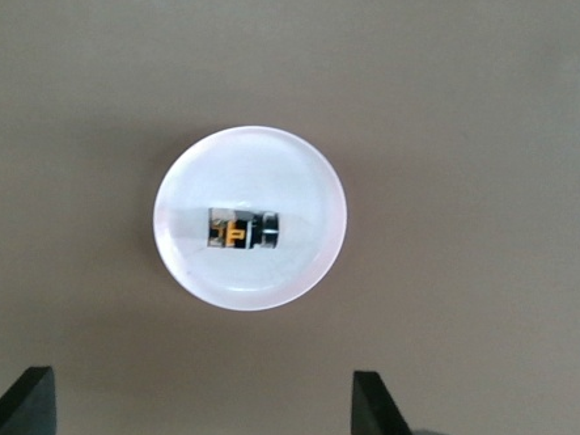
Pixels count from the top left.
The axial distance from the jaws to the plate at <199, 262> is 34 centimetres.
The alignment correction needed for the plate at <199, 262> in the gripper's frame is 3 centimetres to the left and 4 centimetres down.
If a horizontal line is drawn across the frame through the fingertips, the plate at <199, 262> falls above it.
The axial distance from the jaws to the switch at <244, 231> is 30 centimetres.
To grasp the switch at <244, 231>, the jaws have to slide right.
